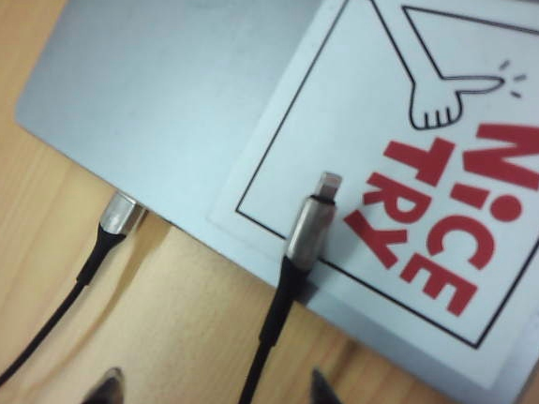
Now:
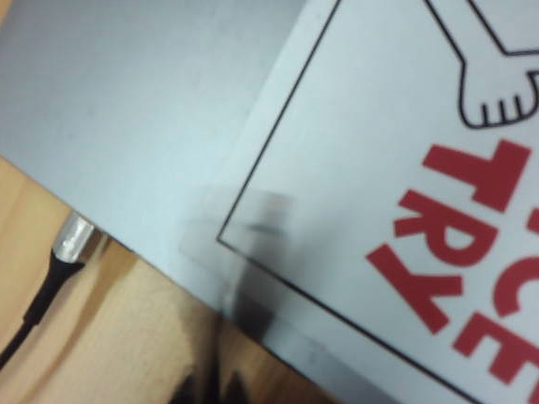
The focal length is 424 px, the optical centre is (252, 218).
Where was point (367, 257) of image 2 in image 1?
[344, 219]
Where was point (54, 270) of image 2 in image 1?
[101, 240]
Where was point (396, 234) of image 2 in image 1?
[364, 203]
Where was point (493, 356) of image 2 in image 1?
[426, 281]
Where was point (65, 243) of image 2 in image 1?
[110, 218]
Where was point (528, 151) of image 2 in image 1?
[453, 145]
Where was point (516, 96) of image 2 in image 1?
[448, 108]
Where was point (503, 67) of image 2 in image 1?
[440, 87]
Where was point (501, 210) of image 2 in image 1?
[434, 185]
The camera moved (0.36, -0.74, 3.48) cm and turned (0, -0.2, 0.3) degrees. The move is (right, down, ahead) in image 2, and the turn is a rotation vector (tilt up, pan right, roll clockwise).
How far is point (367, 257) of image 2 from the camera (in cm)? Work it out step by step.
In image 1: (344, 219)
Lens distortion: small
With the camera's turn undone = (344, 219) rotated by (0, 0.2, -0.3) degrees = (346, 219)
Disparity in y = 219 − 257 = -38 px
Pixels from centre = 219 − 218 = 1 px
Depth = (focal length × move down − pixels from centre × move ahead) / disparity = (424 × (-0.74) − 1 × 3.48) / (-38) = (-313.76 − 3.48) / (-38) = -317.24 / (-38) = 8.3 cm
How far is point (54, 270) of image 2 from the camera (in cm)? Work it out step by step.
In image 1: (101, 240)
Lens distortion: small
With the camera's turn undone = (101, 240) rotated by (0, 0.2, -0.3) degrees = (103, 241)
Disparity in x = 103 − 54 = 49 px
Pixels from centre = 103 − 252 = -149 px
Depth = (focal length × move right − pixels from centre × move ahead) / disparity = (424 × 0.36 − (-149) × 3.48) / 49 = (152.64 − (-518.52)) / 49 = 671.16 / 49 = 13.7 cm
